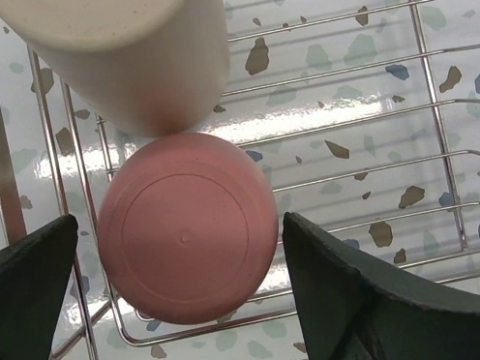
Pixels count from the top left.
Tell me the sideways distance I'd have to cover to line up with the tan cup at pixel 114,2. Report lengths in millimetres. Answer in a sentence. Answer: In the left-right direction, the tan cup at pixel 114,2 is displaced from the claw by 12 mm to the left.
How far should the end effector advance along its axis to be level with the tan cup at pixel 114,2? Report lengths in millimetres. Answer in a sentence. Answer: The gripper's remaining advance to be level with the tan cup at pixel 114,2 is 5 mm.
